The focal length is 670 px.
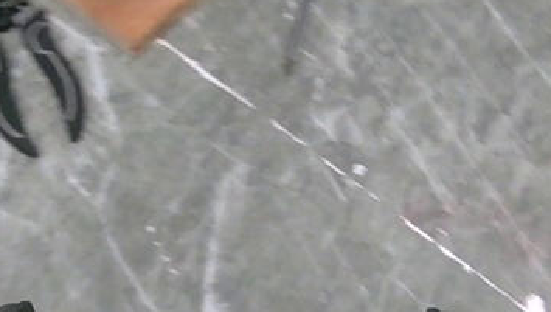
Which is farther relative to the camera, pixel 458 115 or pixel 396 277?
pixel 458 115

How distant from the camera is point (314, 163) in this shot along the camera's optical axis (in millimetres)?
407

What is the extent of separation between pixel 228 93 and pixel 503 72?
0.578ft

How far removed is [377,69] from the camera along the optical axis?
442mm

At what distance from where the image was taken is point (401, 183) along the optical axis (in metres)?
0.402

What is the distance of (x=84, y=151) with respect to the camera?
16.09 inches

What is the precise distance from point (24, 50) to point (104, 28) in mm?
55

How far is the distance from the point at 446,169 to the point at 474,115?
1.72 inches

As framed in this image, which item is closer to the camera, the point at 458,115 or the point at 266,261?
the point at 266,261

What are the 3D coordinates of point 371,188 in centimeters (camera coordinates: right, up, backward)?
(5.7, -2.0, -40.0)

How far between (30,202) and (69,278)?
0.181 feet

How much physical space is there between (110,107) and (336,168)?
0.477 ft

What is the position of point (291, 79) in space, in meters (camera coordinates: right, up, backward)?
(0.009, 0.047, -0.437)

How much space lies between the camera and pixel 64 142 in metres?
0.412

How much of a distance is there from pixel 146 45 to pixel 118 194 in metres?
0.106

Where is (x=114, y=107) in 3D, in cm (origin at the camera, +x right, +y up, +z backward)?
(-10.1, 2.9, -42.4)

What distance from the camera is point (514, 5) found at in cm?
47.0

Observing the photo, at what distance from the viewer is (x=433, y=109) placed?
42.8cm

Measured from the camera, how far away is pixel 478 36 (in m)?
0.457

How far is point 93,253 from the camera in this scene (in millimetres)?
376
